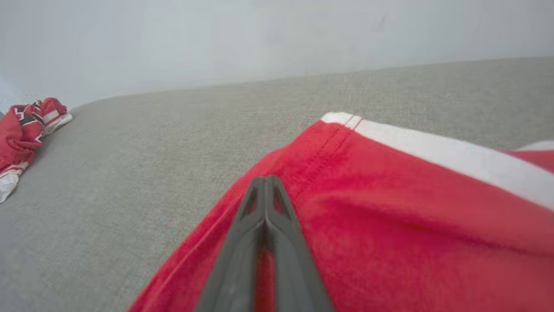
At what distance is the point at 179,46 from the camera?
47.7cm

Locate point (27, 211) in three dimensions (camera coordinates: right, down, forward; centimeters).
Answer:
(-22.8, 4.9, 20.5)

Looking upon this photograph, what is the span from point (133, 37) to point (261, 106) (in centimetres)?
42.8

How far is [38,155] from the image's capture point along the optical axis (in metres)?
0.298

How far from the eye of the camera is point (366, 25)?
35.8cm

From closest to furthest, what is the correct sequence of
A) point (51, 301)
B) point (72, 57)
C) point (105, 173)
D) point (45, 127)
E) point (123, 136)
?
point (51, 301) < point (105, 173) < point (123, 136) < point (45, 127) < point (72, 57)

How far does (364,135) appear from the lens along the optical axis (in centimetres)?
15.6

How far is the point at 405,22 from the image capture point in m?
0.340

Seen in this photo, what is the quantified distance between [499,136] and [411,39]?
26.6 cm

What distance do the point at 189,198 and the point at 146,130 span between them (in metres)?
0.134

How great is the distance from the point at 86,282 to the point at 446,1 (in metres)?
0.460

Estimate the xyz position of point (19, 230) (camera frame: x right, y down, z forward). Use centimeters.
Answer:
(-21.9, 6.3, 18.8)

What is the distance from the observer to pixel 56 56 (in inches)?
23.65

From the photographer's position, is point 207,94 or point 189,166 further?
point 207,94

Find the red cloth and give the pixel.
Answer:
(402,217)

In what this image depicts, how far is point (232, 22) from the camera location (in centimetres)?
41.6

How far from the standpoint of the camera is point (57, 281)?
0.138 m

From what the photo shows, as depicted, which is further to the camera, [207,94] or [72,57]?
[72,57]
